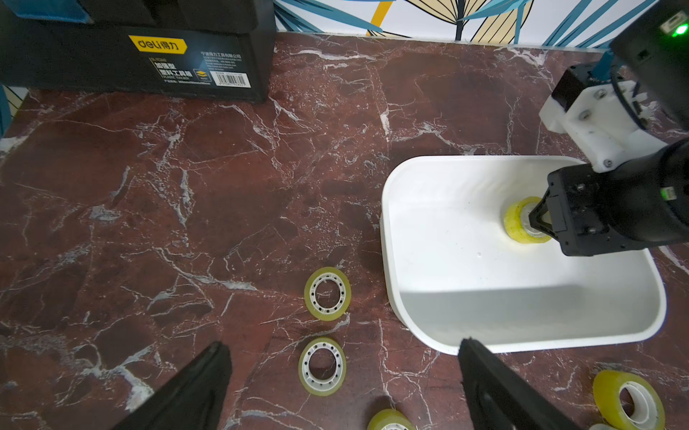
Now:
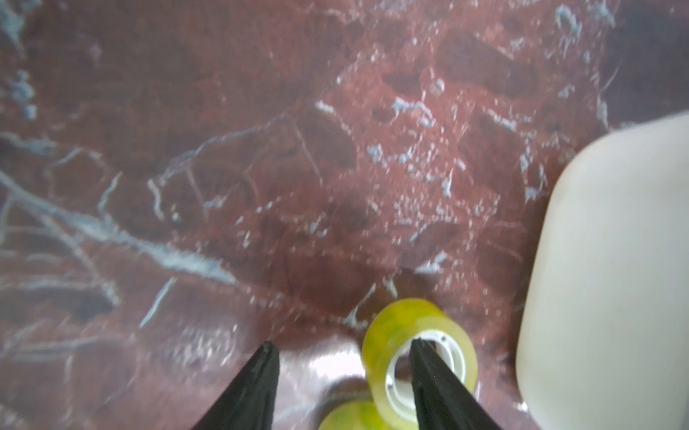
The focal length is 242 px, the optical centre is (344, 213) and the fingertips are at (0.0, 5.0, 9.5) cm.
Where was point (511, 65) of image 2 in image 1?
[351, 184]
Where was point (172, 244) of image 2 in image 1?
[232, 279]
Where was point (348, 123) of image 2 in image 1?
[292, 220]
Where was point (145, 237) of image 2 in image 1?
[222, 279]
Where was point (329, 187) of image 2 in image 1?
[289, 244]
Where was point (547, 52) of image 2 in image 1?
[365, 175]
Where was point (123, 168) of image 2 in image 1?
[215, 255]
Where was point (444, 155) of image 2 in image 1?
[333, 221]
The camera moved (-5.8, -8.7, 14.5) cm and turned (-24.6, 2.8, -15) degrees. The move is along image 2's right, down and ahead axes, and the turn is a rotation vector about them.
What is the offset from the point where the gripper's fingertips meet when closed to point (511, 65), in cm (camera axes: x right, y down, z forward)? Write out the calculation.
Match in image 1: (351, 184)
Lens distortion: small
With the camera's turn undone = (351, 184) rotated by (24.6, -2.8, 15) degrees = (363, 68)
Parallax in x = 363 - 511 = -148 px
Pixels from centre = 363 - 344 = 19 px
Depth = (focal length * move right - pixels from centre * move ahead) / parallax = (242 * (-5.8) - 19 * 14.5) / (-148) = (-1403.6 - 275.5) / (-148) = -1679.1 / (-148) = 11.3 cm
Right of the camera ~ 7.8 cm
Down from the camera ~ -6.4 cm
Offset = (right, down, depth) - fingertips = (7.8, -6.4, 11.3) - (0.0, 5.0, 9.5) = (7.8, -11.4, 1.8) cm
Between the fingers? no
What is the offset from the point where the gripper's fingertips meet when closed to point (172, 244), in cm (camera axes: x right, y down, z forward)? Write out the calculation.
Match in image 1: (232, 279)
Lens distortion: small, but non-square pixels can throw off triangulation
Depth by eye ~ 9.4 cm
Right of the camera = (x - centre x) * depth / focal length = (172 - 344) * 9.4 / 242 = -6.7 cm
Down from the camera = (y - centre y) * depth / focal length = (244 - 213) * 9.4 / 242 = 1.2 cm
Offset = (right, down, depth) - fingertips = (-6.7, 1.2, 9.4) - (0.0, 5.0, 9.5) = (-6.7, -3.8, -0.1) cm
Between the fingers? no
